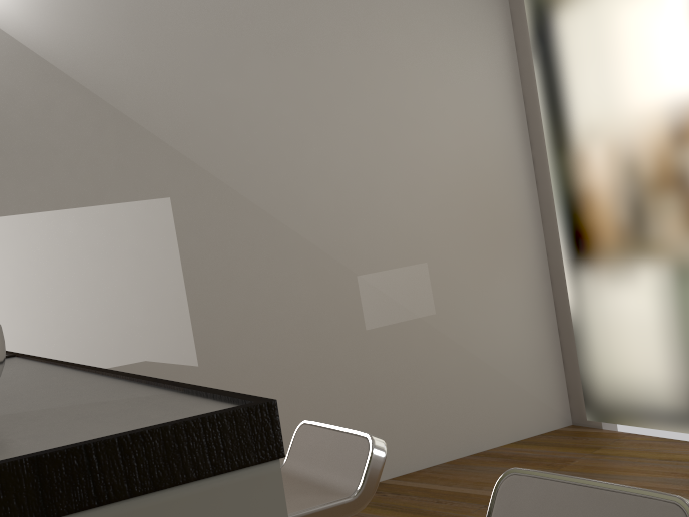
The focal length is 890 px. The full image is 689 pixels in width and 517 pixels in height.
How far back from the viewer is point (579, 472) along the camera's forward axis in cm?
444

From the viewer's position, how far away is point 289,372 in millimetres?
4599

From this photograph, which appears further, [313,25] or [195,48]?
[313,25]

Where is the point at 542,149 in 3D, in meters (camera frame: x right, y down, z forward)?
(1.19, -0.66, 5.39)

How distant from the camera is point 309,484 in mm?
2041

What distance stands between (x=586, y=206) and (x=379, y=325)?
1.38 meters

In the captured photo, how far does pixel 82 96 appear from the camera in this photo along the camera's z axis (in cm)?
418

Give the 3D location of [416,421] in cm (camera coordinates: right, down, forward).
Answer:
(40, 90, 495)

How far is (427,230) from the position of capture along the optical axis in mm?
5066

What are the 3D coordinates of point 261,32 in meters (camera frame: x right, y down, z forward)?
(-0.43, -1.19, 4.65)

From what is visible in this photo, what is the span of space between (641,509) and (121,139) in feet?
11.4

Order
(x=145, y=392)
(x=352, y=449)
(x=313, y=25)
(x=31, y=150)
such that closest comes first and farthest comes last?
(x=145, y=392), (x=352, y=449), (x=31, y=150), (x=313, y=25)

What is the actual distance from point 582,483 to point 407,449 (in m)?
3.60

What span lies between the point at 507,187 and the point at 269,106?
5.23ft

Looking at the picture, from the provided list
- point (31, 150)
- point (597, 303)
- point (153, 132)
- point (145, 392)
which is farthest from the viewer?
point (597, 303)

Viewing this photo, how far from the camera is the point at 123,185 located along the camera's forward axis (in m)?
4.25

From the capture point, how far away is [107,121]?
4228 millimetres

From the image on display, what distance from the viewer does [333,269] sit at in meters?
4.77

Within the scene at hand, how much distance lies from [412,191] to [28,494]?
4.42m

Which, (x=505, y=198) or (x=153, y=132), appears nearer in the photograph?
(x=153, y=132)

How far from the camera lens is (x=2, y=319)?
3.94 meters

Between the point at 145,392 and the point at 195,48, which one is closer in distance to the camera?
the point at 145,392

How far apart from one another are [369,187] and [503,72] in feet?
4.01
